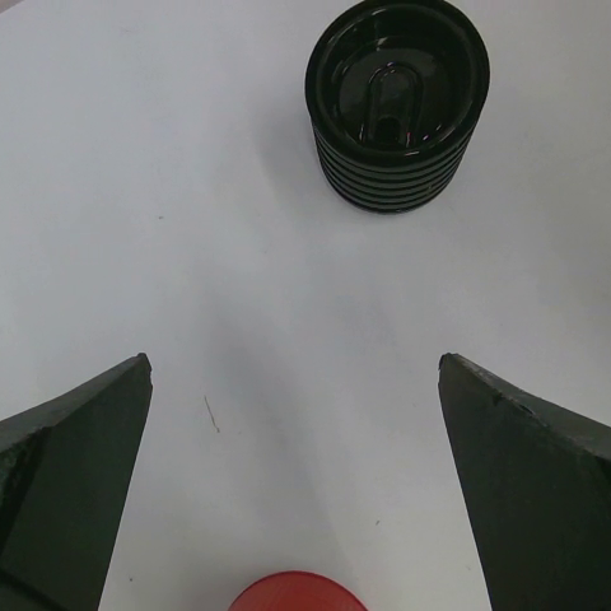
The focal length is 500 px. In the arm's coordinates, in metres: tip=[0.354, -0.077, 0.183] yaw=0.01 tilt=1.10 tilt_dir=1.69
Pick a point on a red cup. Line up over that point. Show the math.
Red cup: at (292, 591)
Spot straight below the gripper: (354, 392)
Error right in the image ≈ -0.040 m
Error up in the image ≈ -0.118 m
Image right, in the arm's axes = (cos(yaw), sin(yaw)) = (cos(0.01), sin(0.01)) = (1.000, 0.010)
Image up, in the arm's axes = (-sin(yaw), cos(yaw)) = (-0.010, 1.000)
Move = error right × image right + error up × image up = -0.040 × (1.000, 0.010) + (-0.118) × (-0.010, 1.000) = (-0.039, -0.118) m
Target = tip + move = (0.354, -0.077) + (-0.039, -0.118) = (0.315, -0.195) m
Length of the move = √((-0.039)² + (-0.118)²) = 0.124 m
Already lined up (within 0.02 m)? 0.124 ≥ 0.02, so no
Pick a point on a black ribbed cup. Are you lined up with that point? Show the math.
Black ribbed cup: at (397, 77)
Spot straight below the gripper: (354, 392)
Error right in the image ≈ 0.037 m
Error up in the image ≈ 0.164 m
Image right, in the arm's axes = (cos(yaw), sin(yaw)) = (cos(0.01), sin(0.01)) = (1.000, 0.010)
Image up, in the arm's axes = (-sin(yaw), cos(yaw)) = (-0.010, 1.000)
Move = error right × image right + error up × image up = 0.037 × (1.000, 0.010) + 0.164 × (-0.010, 1.000) = (0.035, 0.164) m
Target = tip + move = (0.354, -0.077) + (0.035, 0.164) = (0.389, 0.087) m
Length of the move = √(0.035² + 0.164²) = 0.168 m
Lined up (within 0.02 m)? 0.168 ≥ 0.02, so no
